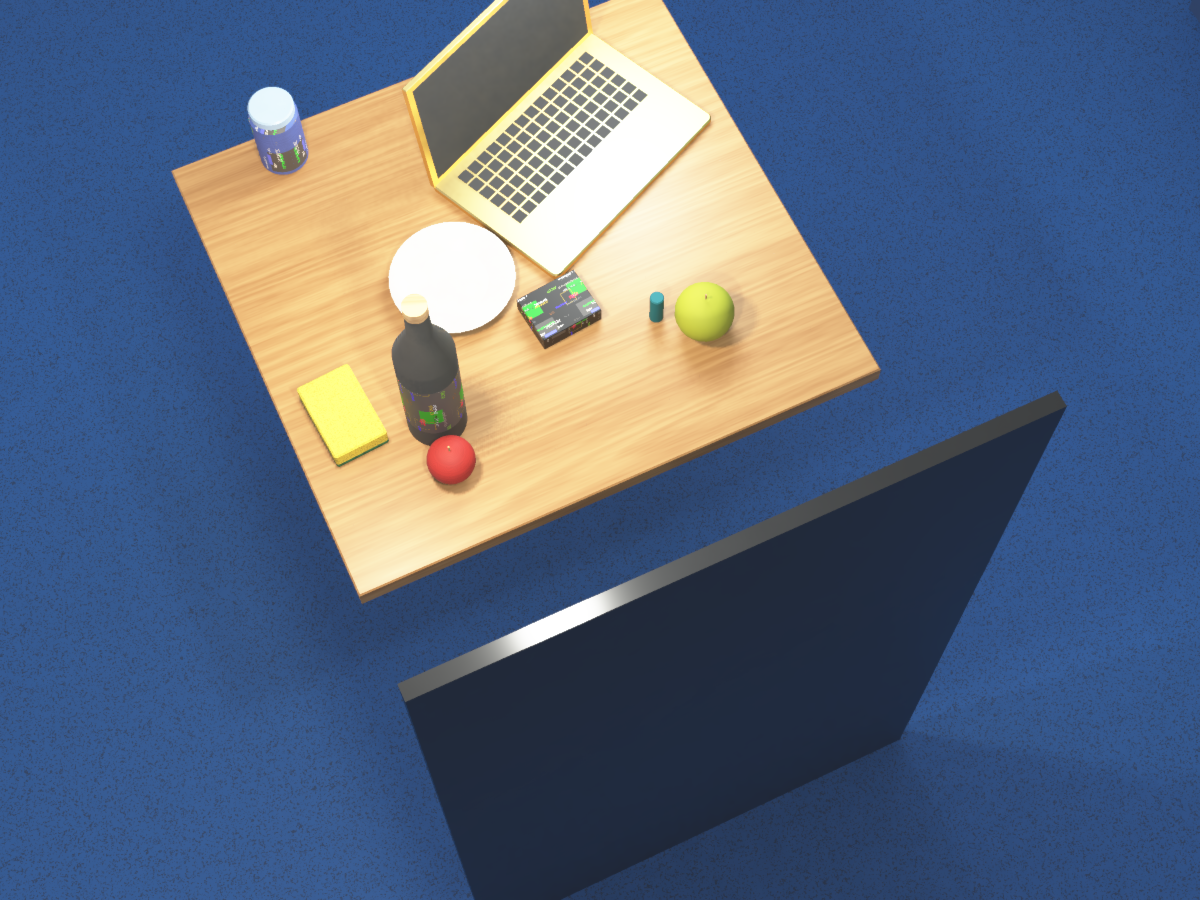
* **the jar at (x=277, y=130) distance from viewpoint:** 8.1 ft
* **the laptop at (x=544, y=128) ↔ the jar at (x=277, y=130) distance:** 1.2 ft
* **the surface at (x=457, y=300) depth (from camera):** 8.1 ft
* **line length the surface at (x=762, y=829) to the cylinder at (x=656, y=307):** 3.4 ft
* **the plate at (x=454, y=274) observed depth:** 8.2 ft
* **the surface at (x=379, y=96) z distance from camera:** 8.6 ft
